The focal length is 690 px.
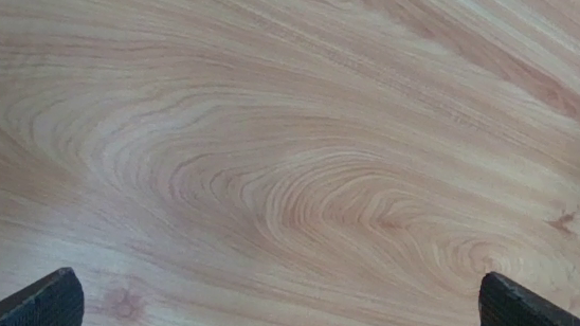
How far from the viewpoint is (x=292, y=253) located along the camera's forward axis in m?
0.281

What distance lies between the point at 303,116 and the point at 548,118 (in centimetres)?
16.5

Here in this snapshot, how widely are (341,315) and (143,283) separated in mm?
97

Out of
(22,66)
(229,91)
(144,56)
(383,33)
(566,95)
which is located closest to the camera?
(22,66)

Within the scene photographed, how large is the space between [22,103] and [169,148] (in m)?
0.053

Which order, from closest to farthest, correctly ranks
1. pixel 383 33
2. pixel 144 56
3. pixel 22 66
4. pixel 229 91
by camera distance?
1. pixel 22 66
2. pixel 144 56
3. pixel 229 91
4. pixel 383 33

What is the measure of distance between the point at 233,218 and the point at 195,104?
0.046 meters

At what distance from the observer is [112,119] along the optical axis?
232 mm

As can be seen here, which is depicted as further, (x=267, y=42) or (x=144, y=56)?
(x=267, y=42)

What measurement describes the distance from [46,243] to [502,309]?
0.497 ft

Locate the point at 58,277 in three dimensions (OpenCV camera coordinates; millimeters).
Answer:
(-46, 23, 134)

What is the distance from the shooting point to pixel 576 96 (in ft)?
1.269

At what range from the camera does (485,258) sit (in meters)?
0.353

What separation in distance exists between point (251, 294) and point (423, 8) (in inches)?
5.85

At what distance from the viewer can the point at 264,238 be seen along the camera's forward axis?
273 mm

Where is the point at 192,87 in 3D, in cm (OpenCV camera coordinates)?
(-3.5, -2.7, 24.8)

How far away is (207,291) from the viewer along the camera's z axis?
0.259 m

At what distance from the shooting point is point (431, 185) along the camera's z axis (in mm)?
325

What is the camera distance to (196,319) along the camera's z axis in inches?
10.13

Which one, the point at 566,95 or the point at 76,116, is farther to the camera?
the point at 566,95

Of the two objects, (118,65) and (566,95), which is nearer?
(118,65)

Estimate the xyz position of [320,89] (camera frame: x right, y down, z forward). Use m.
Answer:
(0.012, -0.030, 0.282)

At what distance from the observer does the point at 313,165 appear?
28.4 cm
